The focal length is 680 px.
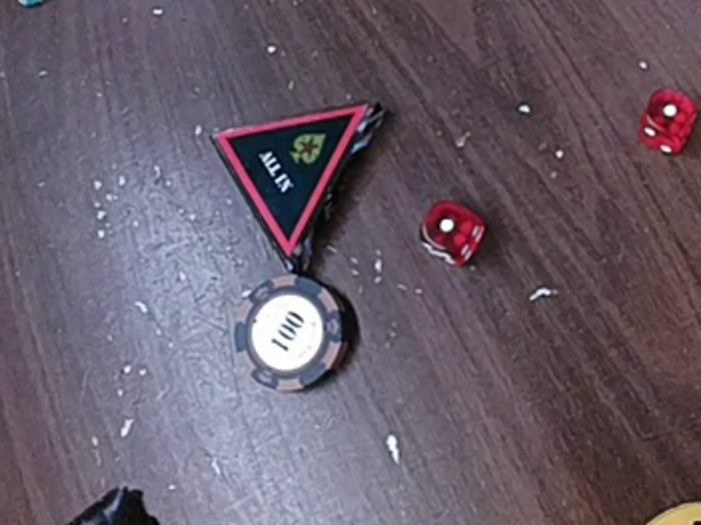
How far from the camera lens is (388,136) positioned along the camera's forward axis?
243 mm

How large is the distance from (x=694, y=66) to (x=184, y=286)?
205 millimetres

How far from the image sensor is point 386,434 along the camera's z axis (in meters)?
0.216

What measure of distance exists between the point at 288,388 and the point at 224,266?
0.179ft

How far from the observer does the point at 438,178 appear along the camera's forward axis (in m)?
0.233

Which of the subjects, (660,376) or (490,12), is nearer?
(660,376)

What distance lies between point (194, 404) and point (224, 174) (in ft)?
0.290

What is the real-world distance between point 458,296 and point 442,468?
0.056 m

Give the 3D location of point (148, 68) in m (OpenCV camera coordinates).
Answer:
(-0.093, -0.085, 0.290)

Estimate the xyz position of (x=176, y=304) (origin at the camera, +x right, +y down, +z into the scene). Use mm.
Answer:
(-66, 17, 252)

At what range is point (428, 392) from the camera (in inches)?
8.47

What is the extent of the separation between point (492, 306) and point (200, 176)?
0.411ft

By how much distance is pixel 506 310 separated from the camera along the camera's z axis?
0.702 ft

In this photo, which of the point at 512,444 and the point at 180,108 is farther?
the point at 180,108

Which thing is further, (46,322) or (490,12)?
(46,322)

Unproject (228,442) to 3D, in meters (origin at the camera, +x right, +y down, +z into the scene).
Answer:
(-0.043, 0.063, 0.232)

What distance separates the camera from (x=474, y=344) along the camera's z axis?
0.704ft

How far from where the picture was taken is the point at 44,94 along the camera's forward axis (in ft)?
1.013

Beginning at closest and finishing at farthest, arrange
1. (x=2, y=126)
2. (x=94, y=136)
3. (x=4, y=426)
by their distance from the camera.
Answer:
(x=4, y=426) < (x=94, y=136) < (x=2, y=126)

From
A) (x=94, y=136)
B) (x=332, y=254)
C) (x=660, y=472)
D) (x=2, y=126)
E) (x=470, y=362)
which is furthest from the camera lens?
(x=2, y=126)

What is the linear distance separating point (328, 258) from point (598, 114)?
0.351 ft

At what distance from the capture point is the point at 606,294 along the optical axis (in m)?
0.205

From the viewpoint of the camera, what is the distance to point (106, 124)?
0.289 metres
